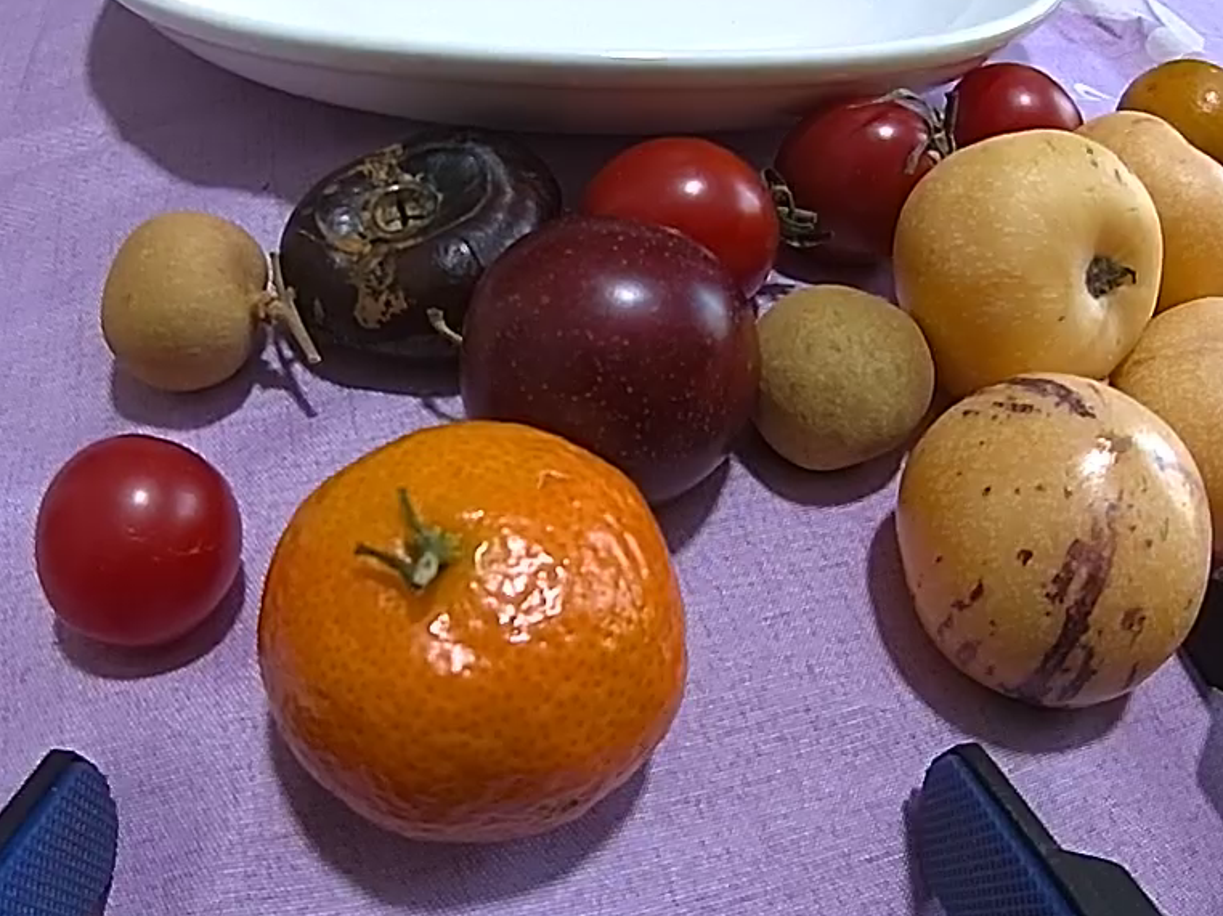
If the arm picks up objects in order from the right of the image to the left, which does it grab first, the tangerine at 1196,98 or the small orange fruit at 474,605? the tangerine
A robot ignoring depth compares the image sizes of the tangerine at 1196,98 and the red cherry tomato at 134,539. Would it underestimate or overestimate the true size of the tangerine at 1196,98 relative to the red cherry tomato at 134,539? underestimate
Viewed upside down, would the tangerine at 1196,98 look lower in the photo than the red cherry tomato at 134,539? yes
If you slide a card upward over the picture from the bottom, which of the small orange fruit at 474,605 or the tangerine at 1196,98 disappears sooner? the small orange fruit
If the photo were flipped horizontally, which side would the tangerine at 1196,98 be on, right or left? left
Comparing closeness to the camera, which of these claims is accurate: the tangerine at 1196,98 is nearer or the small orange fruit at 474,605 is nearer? the small orange fruit is nearer
